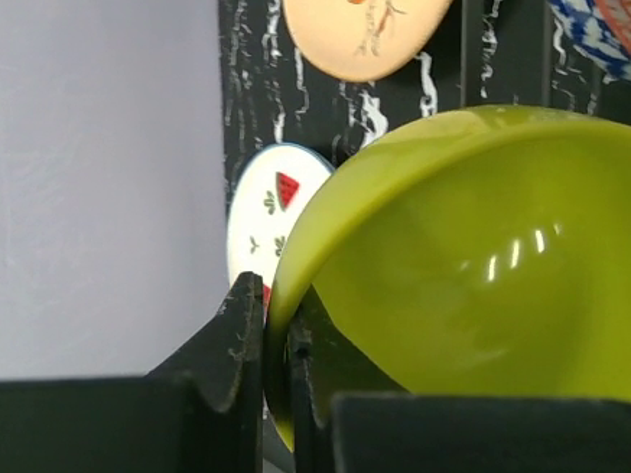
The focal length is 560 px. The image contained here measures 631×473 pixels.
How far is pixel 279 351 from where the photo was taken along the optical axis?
0.371 feet

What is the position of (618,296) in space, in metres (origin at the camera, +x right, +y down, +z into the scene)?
(0.080, 0.016, 0.152)

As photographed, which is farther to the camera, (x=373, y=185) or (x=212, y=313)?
(x=212, y=313)

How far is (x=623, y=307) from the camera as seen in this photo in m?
0.152

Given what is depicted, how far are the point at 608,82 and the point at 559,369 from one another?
0.175 metres

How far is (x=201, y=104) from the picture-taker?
60.4cm

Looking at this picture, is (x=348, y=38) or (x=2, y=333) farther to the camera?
(x=2, y=333)

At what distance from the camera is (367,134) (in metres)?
0.414

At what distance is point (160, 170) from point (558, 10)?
47.2cm

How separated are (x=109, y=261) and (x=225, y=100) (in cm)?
20.6

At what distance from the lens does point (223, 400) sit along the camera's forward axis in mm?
70

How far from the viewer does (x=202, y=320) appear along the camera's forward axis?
2.039 feet

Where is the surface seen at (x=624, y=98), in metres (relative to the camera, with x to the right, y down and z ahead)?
(0.146, -0.065, 0.269)

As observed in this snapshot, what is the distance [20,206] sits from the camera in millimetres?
508

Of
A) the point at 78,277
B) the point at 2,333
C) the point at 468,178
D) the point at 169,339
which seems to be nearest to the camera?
the point at 468,178

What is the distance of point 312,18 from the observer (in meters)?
0.426

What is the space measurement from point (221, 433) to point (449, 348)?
0.390 feet

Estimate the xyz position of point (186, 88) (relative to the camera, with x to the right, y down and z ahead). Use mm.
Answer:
(-138, -159, 594)

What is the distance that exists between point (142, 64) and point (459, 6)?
35.2 cm

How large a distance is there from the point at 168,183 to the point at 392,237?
469 mm

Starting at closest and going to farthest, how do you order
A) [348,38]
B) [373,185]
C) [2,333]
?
[373,185], [348,38], [2,333]

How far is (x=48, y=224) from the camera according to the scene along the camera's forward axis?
20.61 inches
